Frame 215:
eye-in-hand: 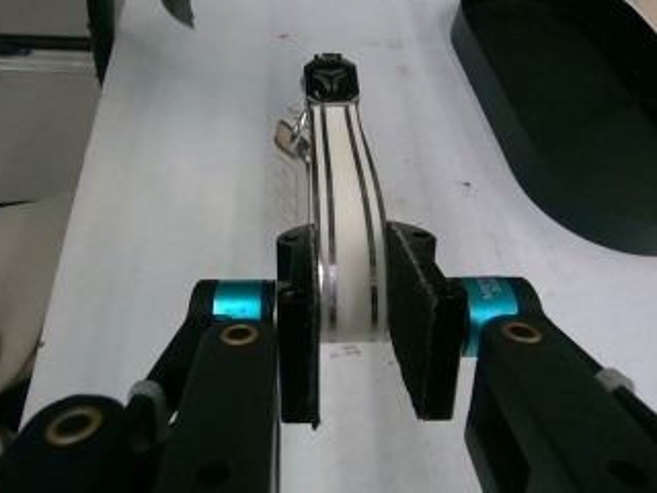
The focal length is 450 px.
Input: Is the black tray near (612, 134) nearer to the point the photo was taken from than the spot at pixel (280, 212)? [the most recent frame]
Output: No
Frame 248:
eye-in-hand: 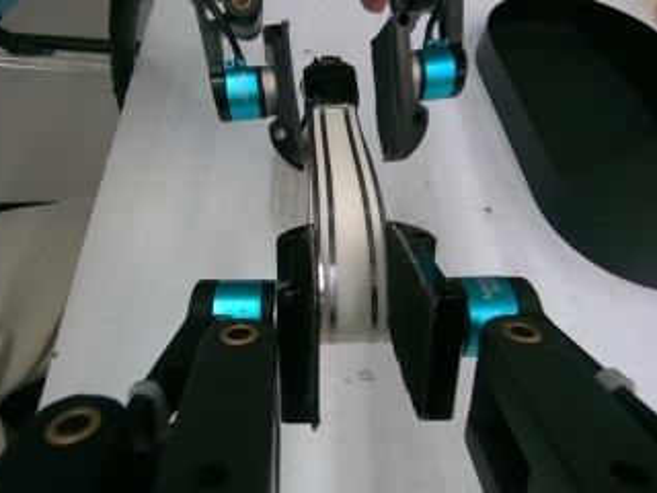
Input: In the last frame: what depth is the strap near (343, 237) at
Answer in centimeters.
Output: 9.5 cm
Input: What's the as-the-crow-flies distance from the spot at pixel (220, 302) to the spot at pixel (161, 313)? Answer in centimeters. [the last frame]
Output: 18.0 cm
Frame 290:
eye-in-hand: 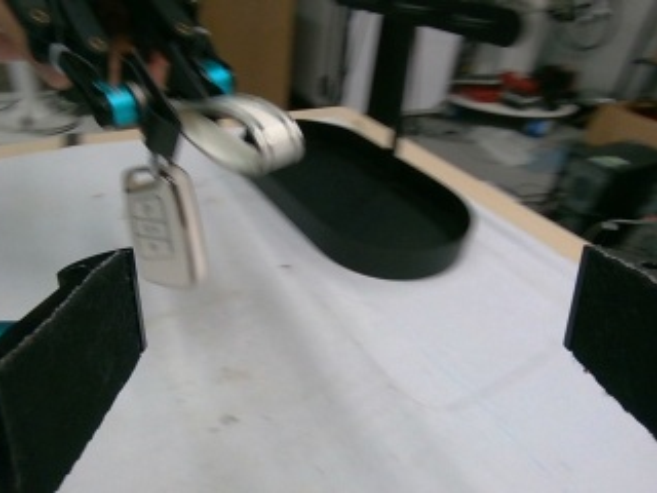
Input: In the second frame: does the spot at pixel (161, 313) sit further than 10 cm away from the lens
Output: Yes
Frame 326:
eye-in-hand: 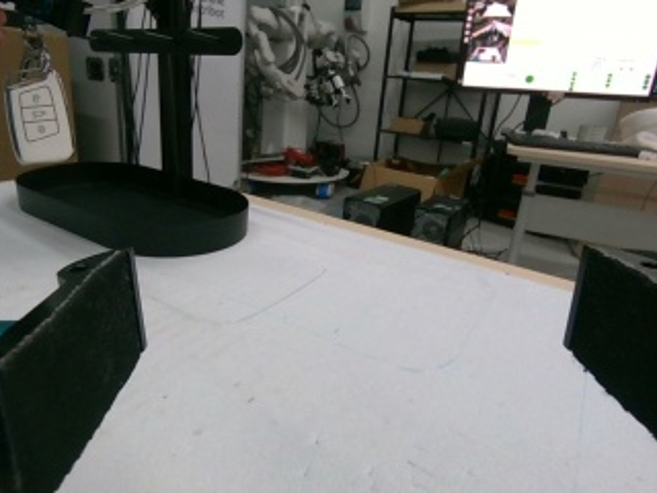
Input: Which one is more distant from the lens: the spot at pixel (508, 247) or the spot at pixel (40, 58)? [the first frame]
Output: The spot at pixel (40, 58)
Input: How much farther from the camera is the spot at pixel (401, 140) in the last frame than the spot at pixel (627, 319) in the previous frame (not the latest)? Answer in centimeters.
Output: 341.4 cm
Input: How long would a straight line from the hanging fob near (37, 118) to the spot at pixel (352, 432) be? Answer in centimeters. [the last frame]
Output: 28.9 cm
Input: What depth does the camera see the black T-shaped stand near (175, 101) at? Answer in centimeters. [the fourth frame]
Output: 51.6 cm
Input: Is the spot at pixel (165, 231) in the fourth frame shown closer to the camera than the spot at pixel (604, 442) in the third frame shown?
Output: No
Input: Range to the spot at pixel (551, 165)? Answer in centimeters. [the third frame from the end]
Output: 29.9 cm
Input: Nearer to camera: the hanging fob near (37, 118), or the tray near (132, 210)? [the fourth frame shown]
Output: The hanging fob
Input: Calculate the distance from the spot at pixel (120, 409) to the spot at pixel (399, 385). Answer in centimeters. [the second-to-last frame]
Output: 16.7 cm
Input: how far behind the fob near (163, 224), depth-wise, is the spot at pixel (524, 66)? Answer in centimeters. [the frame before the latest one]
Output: 282.1 cm
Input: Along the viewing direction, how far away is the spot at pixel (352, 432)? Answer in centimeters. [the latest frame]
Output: 21.8 cm
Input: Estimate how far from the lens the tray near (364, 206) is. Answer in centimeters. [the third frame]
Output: 47.2 cm
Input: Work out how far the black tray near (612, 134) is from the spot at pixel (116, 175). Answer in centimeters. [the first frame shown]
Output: 37.3 cm
